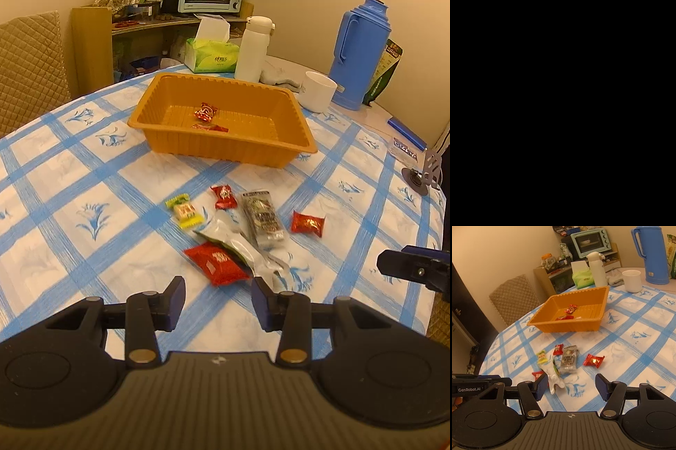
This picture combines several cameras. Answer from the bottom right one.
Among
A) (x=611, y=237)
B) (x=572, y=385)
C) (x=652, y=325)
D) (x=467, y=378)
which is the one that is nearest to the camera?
(x=467, y=378)

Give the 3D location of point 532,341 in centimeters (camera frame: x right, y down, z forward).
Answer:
(-12.1, 1.3, 48.5)

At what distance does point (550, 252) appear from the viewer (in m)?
1.255

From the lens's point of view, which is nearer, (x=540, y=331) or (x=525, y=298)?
(x=540, y=331)

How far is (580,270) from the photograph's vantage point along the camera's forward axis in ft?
2.153

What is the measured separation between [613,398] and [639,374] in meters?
0.221

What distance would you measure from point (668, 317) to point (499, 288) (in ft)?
4.283

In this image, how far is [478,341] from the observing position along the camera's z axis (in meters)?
2.802

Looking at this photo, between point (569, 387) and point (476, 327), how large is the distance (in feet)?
10.525

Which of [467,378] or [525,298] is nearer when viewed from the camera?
[467,378]

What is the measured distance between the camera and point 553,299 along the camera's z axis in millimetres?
572

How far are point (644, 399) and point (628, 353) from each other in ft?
0.830

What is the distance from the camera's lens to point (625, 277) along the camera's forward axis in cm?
43.8

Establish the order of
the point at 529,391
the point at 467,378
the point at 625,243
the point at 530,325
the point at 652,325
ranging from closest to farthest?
the point at 529,391 → the point at 467,378 → the point at 652,325 → the point at 530,325 → the point at 625,243

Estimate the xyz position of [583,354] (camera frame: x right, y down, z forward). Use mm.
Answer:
(53, 43, 344)

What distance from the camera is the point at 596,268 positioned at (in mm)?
547

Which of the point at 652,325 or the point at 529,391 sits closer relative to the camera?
the point at 529,391

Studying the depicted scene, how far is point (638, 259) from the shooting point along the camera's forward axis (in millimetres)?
983

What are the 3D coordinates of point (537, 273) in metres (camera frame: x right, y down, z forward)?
(-0.290, -0.685, 1.227)

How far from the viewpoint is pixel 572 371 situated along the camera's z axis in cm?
30.5

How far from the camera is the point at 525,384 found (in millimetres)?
88

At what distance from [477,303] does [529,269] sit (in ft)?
2.325

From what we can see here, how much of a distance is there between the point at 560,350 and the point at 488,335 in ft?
10.205
